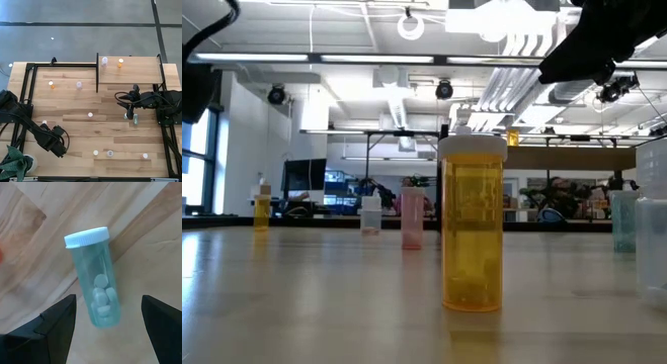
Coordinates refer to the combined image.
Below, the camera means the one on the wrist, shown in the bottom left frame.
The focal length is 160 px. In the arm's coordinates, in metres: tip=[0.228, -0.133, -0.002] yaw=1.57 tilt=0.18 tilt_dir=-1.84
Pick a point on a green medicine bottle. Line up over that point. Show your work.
Green medicine bottle: pixel (97, 278)
Going straight down, the gripper lands at: (113, 298)
Gap right in the image ≈ -0.011 m
Gap up in the image ≈ 0.016 m
Image right, in the arm's axes = (cos(yaw), sin(yaw)) = (cos(1.57), sin(1.57)) = (0.001, 1.000)
Image up, in the arm's axes = (-sin(yaw), cos(yaw)) = (-1.000, 0.001)
Move = gap right × image right + gap up × image up = -0.011 × (0.001, 1.000) + 0.016 × (-1.000, 0.001) = (-0.016, -0.011) m
Goal = tip + move = (0.228, -0.133) + (-0.016, -0.011) = (0.212, -0.144) m
Distance to move = √((-0.016)² + (-0.011)²) = 0.019 m
Lined up before moving (within 0.02 m)? 0.019 < 0.02, so yes
